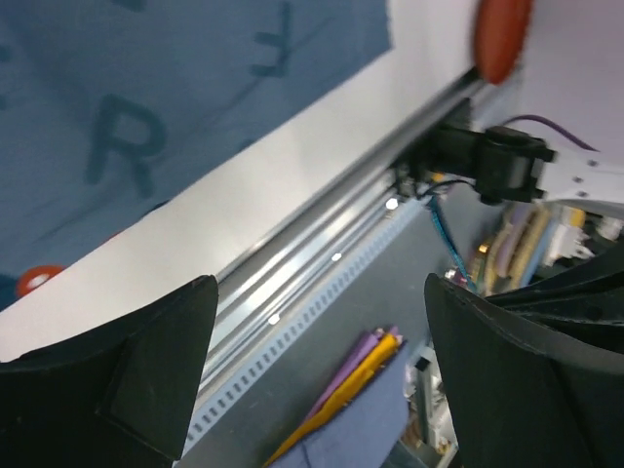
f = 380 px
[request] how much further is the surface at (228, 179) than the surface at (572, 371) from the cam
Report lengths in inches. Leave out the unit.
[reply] 10.1
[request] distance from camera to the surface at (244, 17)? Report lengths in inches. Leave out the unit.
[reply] 10.8
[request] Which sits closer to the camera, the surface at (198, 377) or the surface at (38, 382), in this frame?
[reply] surface at (38, 382)
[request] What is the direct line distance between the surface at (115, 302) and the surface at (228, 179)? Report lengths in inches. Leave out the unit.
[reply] 5.0
